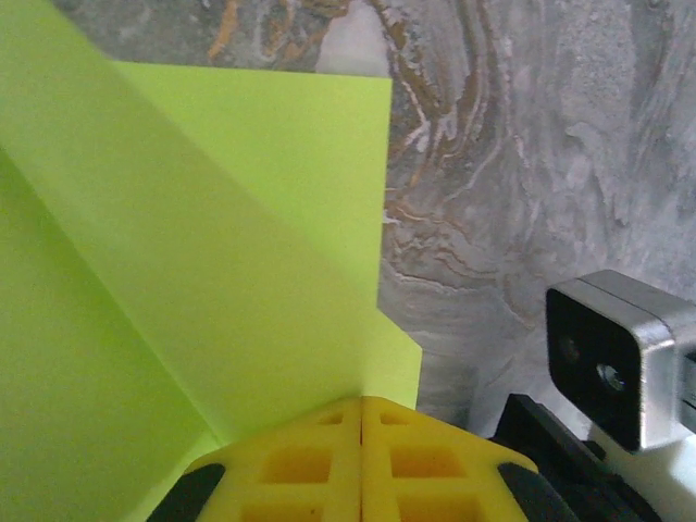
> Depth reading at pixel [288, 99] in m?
Approximately 0.080 m.
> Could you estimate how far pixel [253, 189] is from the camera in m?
Approximately 0.081 m.
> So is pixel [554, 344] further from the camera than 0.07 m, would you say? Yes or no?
Yes.
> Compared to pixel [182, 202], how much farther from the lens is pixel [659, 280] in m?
Approximately 0.289 m.
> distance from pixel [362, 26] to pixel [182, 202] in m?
Approximately 0.051 m.
